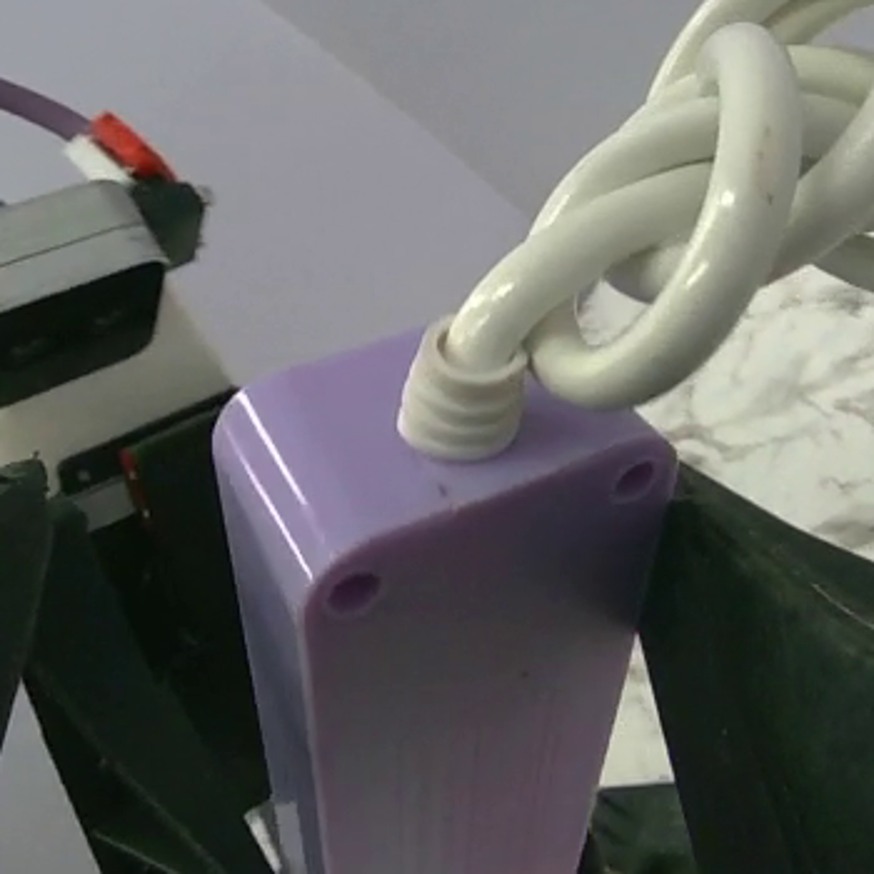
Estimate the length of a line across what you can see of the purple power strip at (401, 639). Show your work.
True size ~ 5.2 cm
Opposite edges: (248, 639), (633, 639)
Size in pixels = 633 - 248 = 385 px
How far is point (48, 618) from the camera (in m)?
0.195
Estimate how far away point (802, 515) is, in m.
0.542
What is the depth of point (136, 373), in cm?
22.3
